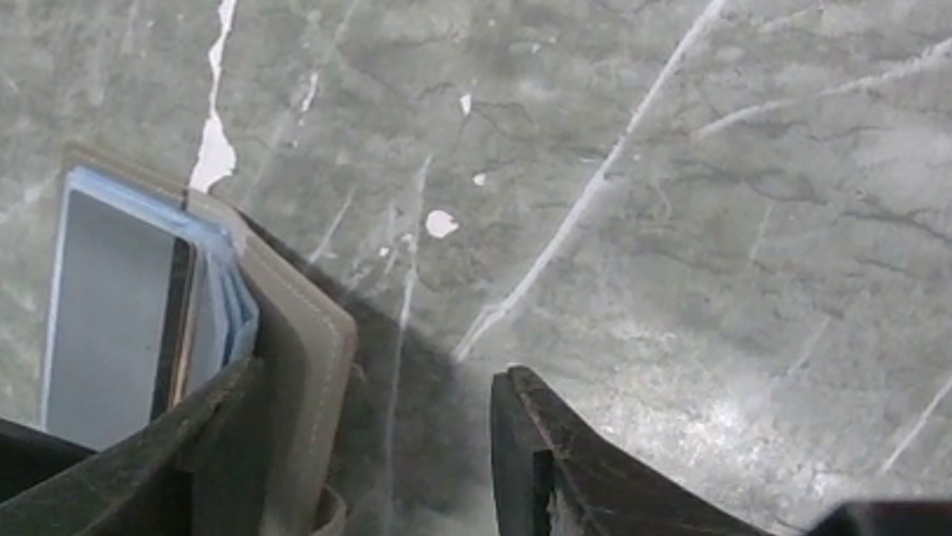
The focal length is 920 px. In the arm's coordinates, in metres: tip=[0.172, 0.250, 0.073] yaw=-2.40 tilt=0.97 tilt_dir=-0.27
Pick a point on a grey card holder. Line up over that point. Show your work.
Grey card holder: at (307, 335)
Where the gripper would land: (581, 322)
Offset right in the picture ≈ -0.050 m
Offset up in the picture ≈ -0.004 m
Picture right, in the arm's axes = (cos(yaw), sin(yaw)) = (cos(-2.40), sin(-2.40)) = (-0.737, -0.675)
Picture up, in the arm's axes = (-sin(yaw), cos(yaw)) = (0.675, -0.737)
Move = offset right * picture right + offset up * picture up = -0.050 * (-0.737, -0.675) + (-0.004) * (0.675, -0.737) = (0.034, 0.037) m
Goal = tip + move = (0.172, 0.250) + (0.034, 0.037) = (0.206, 0.287) m
Length of the move = sqrt(0.034^2 + 0.037^2) = 0.050 m
Already lined up (within 0.02 m)? 0.050 >= 0.02, so no
